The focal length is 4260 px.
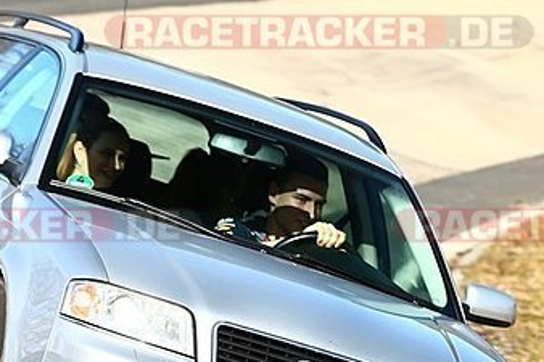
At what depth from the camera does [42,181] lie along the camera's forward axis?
621 inches

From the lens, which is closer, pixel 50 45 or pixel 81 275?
pixel 81 275

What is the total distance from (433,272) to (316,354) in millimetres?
3187

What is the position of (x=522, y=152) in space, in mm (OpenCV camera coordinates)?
(2377, -275, 40431)

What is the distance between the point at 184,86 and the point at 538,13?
3459cm

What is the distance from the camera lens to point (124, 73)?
17.1m

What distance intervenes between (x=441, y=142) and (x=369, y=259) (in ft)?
76.5

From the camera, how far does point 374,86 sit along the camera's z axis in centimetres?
4330

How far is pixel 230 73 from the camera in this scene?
42161 mm

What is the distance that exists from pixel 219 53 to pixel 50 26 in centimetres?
2523

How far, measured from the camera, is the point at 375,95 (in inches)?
1670

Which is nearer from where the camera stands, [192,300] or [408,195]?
[192,300]

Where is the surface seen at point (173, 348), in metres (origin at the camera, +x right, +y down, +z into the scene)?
(-0.32, 0.54, 13.77)

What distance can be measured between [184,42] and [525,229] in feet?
39.0

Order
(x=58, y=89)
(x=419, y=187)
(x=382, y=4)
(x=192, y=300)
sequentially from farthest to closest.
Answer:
(x=382, y=4), (x=419, y=187), (x=58, y=89), (x=192, y=300)

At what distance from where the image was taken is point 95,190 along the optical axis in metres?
16.0

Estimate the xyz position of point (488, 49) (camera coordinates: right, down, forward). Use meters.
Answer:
(2.45, -1.49, 48.18)

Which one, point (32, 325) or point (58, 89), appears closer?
point (32, 325)

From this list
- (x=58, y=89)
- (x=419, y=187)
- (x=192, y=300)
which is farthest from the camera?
(x=419, y=187)

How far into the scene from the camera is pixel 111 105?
57.7 ft

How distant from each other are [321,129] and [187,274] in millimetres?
3557

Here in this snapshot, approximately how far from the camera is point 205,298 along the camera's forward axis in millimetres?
13998

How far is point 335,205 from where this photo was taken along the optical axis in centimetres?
1703
